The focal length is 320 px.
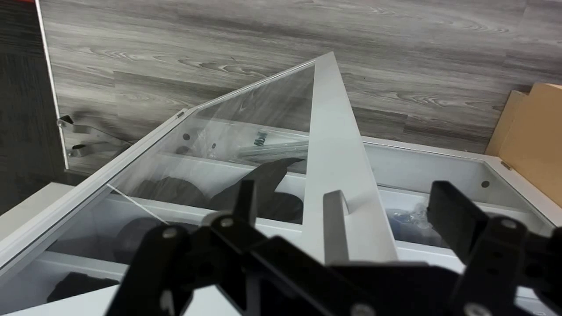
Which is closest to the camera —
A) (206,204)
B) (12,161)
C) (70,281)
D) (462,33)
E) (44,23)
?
(70,281)

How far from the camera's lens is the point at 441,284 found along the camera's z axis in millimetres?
89

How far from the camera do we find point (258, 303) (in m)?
0.099

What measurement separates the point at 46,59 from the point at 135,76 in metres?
0.397

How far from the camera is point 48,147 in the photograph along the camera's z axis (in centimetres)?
156.6

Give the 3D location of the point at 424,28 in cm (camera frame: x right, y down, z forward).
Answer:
(51.6, -47.7, 117.4)

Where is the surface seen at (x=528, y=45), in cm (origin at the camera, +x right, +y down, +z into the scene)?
(89.1, -41.1, 116.7)

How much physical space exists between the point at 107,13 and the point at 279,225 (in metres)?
1.121

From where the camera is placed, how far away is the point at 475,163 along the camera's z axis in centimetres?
122.0

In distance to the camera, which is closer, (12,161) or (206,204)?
(206,204)

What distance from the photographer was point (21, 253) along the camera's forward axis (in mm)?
533

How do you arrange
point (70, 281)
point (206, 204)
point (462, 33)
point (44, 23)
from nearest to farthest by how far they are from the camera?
point (70, 281) < point (206, 204) < point (462, 33) < point (44, 23)

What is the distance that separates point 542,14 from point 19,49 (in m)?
2.047

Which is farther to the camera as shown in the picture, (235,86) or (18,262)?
(235,86)

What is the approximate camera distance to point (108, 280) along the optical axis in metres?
0.572

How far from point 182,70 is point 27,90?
0.749 meters

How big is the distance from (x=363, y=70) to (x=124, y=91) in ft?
3.315

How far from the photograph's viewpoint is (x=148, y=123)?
145.2 centimetres

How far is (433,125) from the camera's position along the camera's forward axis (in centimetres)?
132.0

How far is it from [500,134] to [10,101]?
2.125 metres

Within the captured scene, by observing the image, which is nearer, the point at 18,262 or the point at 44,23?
the point at 18,262

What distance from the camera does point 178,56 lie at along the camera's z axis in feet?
4.288

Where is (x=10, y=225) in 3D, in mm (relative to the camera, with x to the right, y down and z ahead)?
(-1042, 254, 1235)
